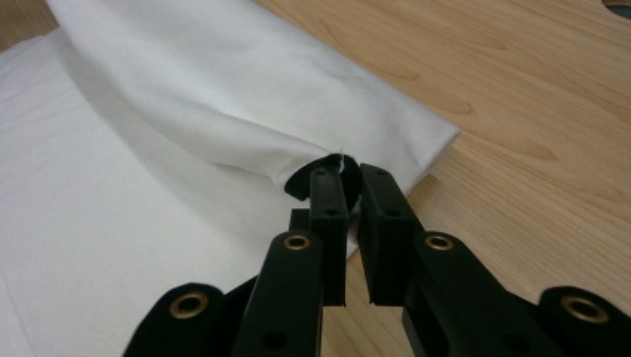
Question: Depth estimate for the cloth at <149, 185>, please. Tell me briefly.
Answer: 18.9 centimeters, roughly.

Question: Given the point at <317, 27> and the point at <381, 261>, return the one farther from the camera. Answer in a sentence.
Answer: That would be the point at <317, 27>.

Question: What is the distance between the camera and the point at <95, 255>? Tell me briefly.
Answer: 17.0 centimeters or so.

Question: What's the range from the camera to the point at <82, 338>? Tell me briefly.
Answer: Depth: 14.9 centimeters.

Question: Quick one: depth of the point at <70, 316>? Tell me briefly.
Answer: Approximately 15.5 centimeters.

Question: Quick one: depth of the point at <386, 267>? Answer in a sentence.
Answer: That's 7.7 centimeters.

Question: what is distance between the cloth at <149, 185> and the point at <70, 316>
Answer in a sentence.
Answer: The distance is about 7.4 centimeters.

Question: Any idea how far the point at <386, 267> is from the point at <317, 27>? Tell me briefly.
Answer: Best guess: 22.6 centimeters.

